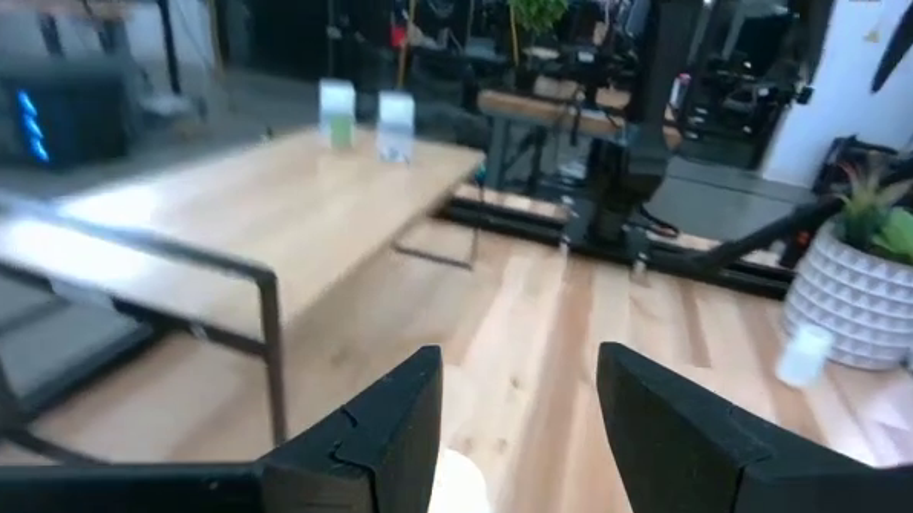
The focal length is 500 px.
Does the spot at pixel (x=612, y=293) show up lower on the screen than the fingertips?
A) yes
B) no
B
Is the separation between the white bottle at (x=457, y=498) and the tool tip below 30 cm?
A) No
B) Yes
B
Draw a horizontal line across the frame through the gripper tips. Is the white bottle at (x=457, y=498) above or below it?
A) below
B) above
A
